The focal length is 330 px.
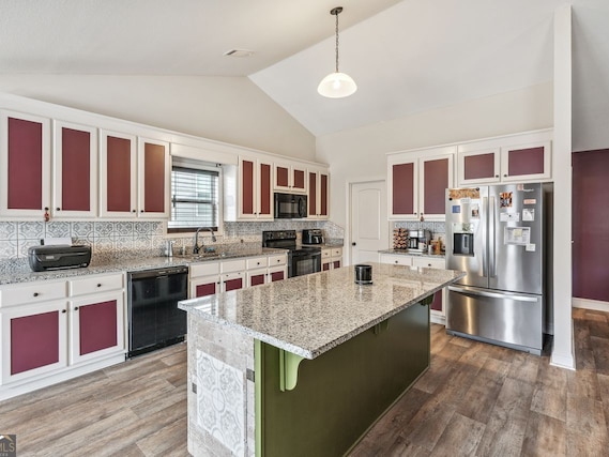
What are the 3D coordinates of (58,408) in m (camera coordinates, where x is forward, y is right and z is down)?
(2.27, -1.77, 1.29)

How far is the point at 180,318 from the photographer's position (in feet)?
11.1

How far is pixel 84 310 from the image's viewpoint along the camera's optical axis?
8.88 feet

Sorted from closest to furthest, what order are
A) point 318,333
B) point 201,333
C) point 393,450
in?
point 318,333, point 201,333, point 393,450

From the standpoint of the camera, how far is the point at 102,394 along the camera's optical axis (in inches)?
96.9

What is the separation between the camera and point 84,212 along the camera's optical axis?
9.59 feet

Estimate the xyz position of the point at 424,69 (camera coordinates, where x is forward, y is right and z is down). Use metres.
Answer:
(4.09, 1.47, -1.97)

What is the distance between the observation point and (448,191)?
3911 millimetres

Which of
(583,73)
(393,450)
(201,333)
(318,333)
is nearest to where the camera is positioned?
(318,333)

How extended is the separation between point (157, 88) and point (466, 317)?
441cm

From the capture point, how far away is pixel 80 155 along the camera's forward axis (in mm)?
2890

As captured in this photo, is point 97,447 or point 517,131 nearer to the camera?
point 97,447

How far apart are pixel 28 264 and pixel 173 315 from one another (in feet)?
4.44

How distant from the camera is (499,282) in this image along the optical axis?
356 cm

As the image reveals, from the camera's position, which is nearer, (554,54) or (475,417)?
(475,417)

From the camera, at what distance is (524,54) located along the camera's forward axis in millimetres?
3660

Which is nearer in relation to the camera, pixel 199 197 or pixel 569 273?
pixel 569 273

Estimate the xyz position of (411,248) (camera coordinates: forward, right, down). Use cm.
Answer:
(473, 152, 29)

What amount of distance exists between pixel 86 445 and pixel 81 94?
3.02 meters

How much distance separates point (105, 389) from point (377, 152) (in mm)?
4664

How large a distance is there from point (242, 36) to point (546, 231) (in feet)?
13.0

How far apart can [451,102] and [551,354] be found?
325 cm

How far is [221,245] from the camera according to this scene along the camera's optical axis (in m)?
4.51
